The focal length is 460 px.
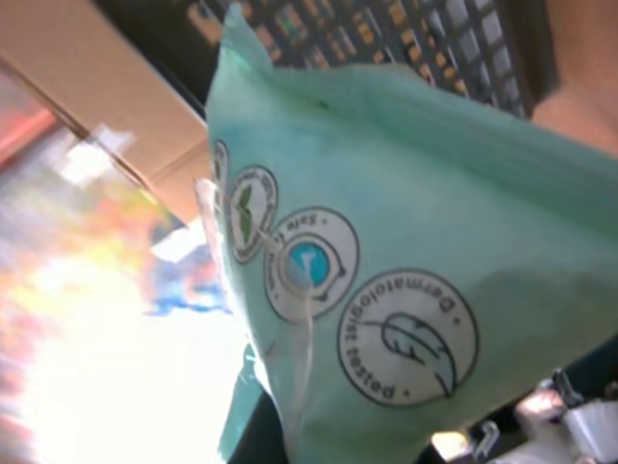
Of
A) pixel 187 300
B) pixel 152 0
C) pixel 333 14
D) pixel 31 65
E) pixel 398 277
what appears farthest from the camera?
pixel 187 300

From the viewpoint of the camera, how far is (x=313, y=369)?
0.239 feet

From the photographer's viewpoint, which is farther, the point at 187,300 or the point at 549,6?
the point at 187,300

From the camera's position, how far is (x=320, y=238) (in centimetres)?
7.8

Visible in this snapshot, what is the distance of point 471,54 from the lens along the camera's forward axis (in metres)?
0.375

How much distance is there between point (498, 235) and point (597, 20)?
35.2cm

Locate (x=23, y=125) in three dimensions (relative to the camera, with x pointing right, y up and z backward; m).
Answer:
(-0.454, 0.170, -0.735)

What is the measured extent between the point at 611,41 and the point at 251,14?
0.856ft

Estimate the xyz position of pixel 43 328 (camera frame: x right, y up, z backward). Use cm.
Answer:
(-58.0, -21.2, -101.1)

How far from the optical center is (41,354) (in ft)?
3.453

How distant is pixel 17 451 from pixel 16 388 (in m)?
0.265

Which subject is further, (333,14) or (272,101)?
(333,14)

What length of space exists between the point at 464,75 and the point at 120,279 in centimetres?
83.0

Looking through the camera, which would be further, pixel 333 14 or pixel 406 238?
pixel 333 14

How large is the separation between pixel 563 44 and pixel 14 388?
1271 millimetres

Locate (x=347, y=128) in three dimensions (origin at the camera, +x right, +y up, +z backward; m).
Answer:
(0.007, 0.019, -0.084)

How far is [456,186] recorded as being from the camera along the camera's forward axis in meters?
0.076

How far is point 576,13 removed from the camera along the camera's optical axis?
0.348 m

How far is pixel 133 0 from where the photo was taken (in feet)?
0.911

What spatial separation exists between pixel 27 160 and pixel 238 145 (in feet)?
2.714

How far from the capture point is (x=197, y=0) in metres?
0.290

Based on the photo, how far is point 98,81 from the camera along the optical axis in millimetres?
717

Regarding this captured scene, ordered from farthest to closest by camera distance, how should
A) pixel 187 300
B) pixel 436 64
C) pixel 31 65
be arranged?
pixel 187 300 > pixel 31 65 > pixel 436 64
